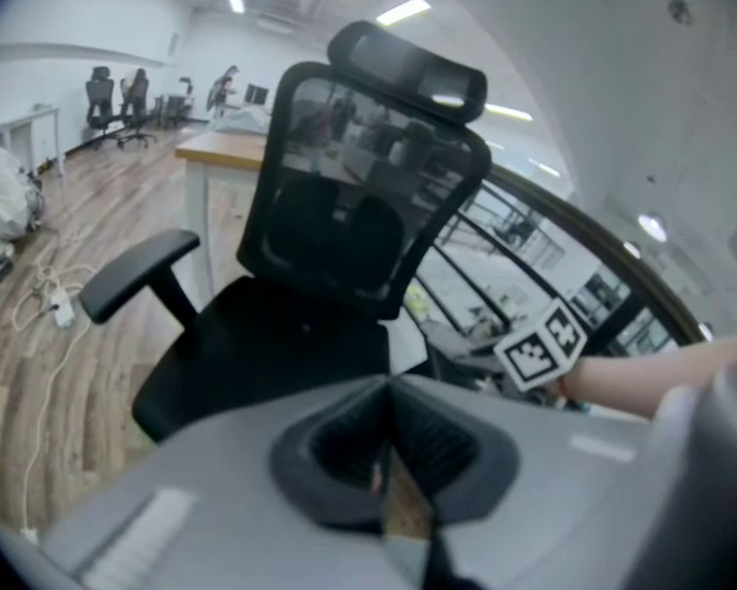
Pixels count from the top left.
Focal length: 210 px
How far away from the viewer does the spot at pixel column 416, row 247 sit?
18.8 in or so.
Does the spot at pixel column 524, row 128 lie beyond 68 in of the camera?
Yes.
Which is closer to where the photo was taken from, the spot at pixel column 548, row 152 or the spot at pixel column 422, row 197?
The spot at pixel column 422, row 197 is in front.
